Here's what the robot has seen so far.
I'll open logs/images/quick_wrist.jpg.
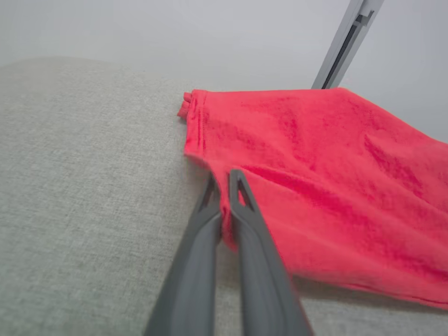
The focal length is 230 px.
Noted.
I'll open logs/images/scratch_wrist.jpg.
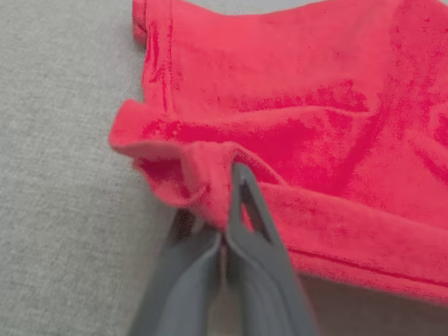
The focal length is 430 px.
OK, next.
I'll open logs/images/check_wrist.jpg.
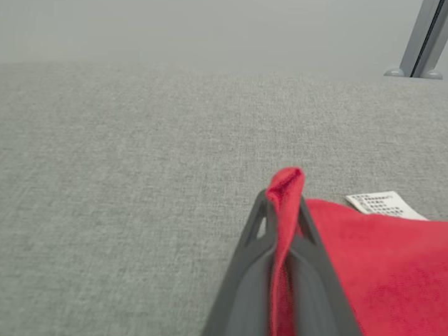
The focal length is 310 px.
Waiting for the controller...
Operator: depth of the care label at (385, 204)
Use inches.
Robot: 5.4 inches
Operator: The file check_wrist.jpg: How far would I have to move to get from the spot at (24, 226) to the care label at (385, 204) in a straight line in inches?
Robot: 6.4 inches
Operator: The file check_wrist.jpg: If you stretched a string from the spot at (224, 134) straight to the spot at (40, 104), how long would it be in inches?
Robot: 5.2 inches
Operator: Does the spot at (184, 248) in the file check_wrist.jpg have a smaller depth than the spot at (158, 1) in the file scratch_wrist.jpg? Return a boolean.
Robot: true
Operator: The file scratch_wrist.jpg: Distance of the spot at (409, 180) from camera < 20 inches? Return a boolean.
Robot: true
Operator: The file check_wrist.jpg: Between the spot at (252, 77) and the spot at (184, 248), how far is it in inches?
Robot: 6.5 inches
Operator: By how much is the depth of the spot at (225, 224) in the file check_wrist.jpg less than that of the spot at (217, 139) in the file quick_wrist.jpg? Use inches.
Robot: 2.9 inches
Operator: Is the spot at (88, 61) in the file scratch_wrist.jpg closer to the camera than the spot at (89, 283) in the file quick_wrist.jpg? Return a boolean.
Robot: false
